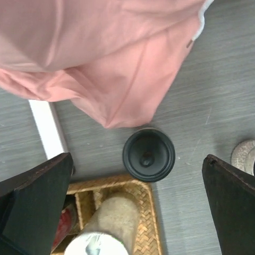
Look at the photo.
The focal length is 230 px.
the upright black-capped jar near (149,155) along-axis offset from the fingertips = 63 millimeters
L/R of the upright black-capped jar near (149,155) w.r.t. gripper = Right
